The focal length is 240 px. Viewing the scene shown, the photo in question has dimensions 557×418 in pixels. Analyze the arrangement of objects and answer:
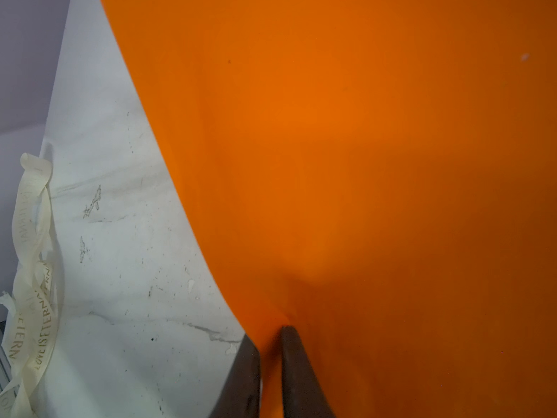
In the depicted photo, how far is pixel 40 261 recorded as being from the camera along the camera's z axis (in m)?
0.32

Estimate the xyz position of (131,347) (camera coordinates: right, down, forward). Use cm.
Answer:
(-13.9, 12.2, 22.3)

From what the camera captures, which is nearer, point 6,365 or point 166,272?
point 166,272

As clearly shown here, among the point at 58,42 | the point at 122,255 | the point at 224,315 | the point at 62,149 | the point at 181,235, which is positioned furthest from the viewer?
the point at 58,42

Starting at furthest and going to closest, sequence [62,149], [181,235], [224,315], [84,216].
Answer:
[62,149] → [84,216] → [181,235] → [224,315]

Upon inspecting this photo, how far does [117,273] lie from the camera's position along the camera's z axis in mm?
238

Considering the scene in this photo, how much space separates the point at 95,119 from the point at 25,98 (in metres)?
0.18

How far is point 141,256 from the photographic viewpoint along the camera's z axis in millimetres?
221

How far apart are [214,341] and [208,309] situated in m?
0.02

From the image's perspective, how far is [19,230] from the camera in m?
0.31

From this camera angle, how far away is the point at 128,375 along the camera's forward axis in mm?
224

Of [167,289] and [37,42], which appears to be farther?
[37,42]

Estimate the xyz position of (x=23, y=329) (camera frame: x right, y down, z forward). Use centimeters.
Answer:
(-30.1, 13.2, 27.2)

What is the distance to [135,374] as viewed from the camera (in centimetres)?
22.0

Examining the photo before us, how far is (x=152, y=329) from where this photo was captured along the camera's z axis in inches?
8.30

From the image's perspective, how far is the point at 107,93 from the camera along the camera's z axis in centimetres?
25.8

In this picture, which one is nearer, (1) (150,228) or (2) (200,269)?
(2) (200,269)

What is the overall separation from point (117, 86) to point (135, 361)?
26.1 cm

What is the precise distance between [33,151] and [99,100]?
20.5cm

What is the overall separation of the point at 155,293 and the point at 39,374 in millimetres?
252

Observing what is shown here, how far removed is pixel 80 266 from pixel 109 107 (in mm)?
174

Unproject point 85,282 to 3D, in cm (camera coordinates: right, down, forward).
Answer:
(-22.0, 7.8, 26.4)

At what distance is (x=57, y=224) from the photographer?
0.985 ft
